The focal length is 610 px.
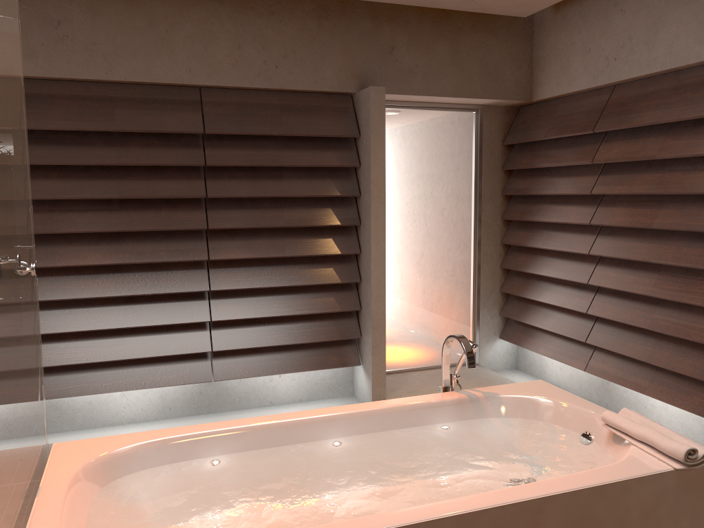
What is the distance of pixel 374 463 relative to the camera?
2110 millimetres

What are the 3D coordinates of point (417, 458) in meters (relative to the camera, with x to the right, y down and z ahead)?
(0.23, 0.68, 2.14)

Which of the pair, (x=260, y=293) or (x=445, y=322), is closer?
(x=260, y=293)

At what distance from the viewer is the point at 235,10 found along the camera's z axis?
3.67 m

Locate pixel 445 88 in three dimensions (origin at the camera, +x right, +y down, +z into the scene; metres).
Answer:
(0.64, -1.21, 4.18)

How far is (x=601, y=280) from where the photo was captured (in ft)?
12.3

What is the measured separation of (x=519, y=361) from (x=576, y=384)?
67cm

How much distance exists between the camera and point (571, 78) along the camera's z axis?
402 centimetres

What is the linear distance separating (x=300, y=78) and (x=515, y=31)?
5.35 ft

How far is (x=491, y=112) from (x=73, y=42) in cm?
288

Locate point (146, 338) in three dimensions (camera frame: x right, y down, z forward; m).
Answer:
(-1.24, 0.45, 3.67)

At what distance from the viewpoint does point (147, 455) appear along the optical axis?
6.86 feet

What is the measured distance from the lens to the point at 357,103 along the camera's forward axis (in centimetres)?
396

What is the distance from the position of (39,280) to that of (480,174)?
10.1ft

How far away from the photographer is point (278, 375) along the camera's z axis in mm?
4098

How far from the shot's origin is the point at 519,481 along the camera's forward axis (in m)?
1.96

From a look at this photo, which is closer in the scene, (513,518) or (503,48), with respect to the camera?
(513,518)

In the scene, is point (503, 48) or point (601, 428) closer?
point (601, 428)

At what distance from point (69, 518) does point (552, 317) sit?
11.2ft

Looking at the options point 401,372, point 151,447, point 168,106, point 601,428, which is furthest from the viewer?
point 401,372

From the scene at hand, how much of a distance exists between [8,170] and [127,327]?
2.07 meters

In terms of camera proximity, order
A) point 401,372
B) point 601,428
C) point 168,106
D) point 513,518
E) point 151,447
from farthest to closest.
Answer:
point 401,372 → point 168,106 → point 601,428 → point 151,447 → point 513,518

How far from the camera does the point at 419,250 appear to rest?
15.0 ft
